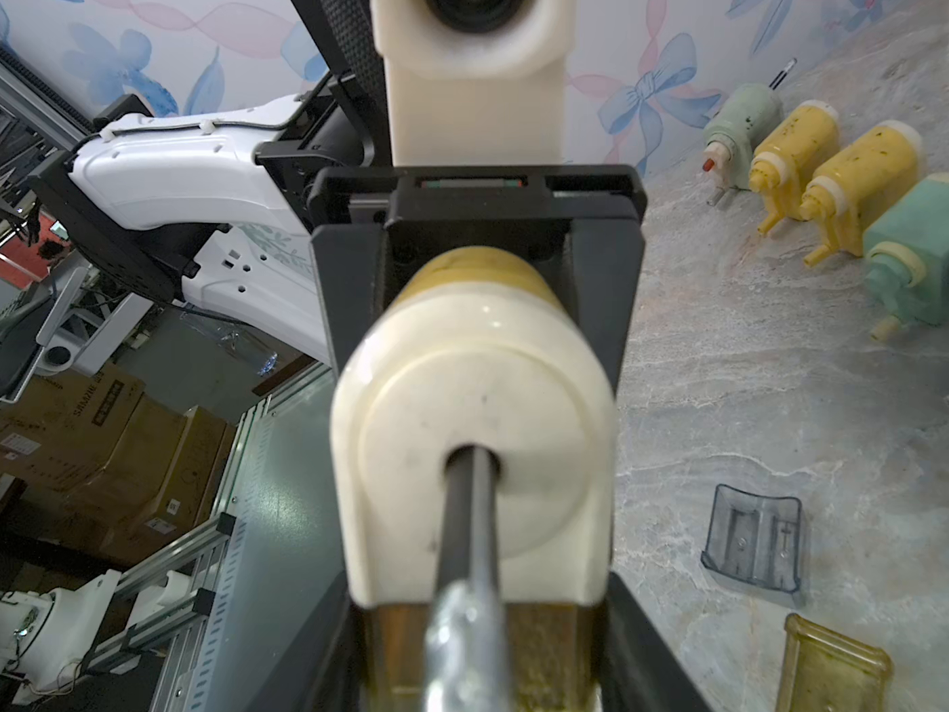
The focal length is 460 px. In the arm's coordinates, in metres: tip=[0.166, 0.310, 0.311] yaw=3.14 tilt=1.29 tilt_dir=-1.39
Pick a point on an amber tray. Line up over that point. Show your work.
Amber tray: at (548, 662)
Going straight down, the gripper lands at: (493, 596)
Gap right in the image ≈ 0.014 m
Gap up in the image ≈ -0.013 m
Image right, in the arm's axes = (cos(yaw), sin(yaw)) = (cos(3.14), sin(3.14)) = (-1.000, 0.002)
Image up, in the arm's axes = (-sin(yaw), cos(yaw)) = (-0.002, -1.000)
Move = gap right × image right + gap up × image up = 0.014 × (-1.000, 0.002) + (-0.013) × (-0.002, -1.000) = (-0.014, 0.013) m
Target = tip + move = (0.166, 0.310) + (-0.014, 0.013) = (0.152, 0.323) m
Distance to move = √((-0.014)² + 0.013²) = 0.019 m
Lined up already (within 0.02 m)? 0.019 < 0.02, so yes
